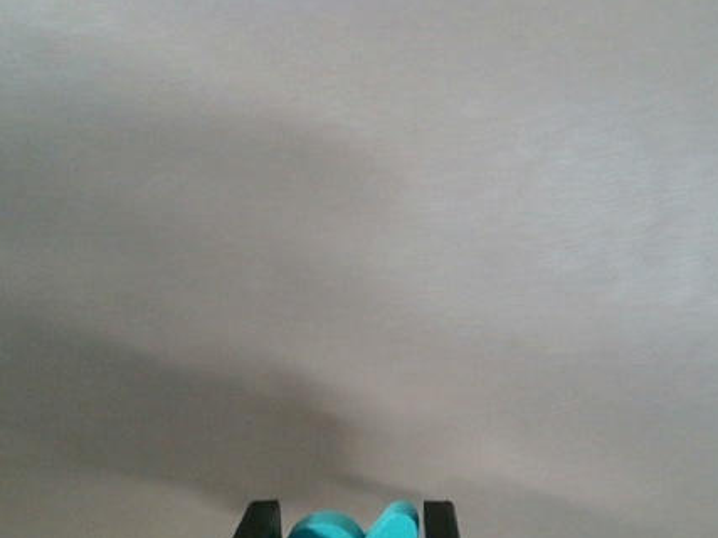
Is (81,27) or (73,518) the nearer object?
(81,27)

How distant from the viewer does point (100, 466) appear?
196 mm

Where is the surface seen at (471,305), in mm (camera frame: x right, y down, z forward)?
(33, 11, 187)

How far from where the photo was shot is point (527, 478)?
19.5cm

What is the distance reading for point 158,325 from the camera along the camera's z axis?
19.0cm

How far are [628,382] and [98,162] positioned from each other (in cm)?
16.5

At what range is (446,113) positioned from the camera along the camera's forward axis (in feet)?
0.590

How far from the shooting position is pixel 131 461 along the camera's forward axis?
0.196m

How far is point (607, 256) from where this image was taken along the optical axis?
18.5 centimetres

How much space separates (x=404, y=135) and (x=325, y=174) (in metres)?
0.024

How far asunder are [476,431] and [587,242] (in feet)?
0.212

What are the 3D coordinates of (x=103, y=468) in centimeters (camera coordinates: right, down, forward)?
(-7.6, 6.0, 19.6)

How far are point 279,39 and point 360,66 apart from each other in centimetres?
2.3

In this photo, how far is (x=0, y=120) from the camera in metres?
0.182

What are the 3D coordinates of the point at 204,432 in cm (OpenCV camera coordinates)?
(-4.6, 4.9, 19.4)

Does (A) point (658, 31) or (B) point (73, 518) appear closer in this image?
(A) point (658, 31)

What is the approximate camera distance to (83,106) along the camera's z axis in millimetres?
181

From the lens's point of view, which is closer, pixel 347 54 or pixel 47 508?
pixel 347 54

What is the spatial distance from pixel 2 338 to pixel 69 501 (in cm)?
5.3

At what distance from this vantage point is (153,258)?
0.613 feet
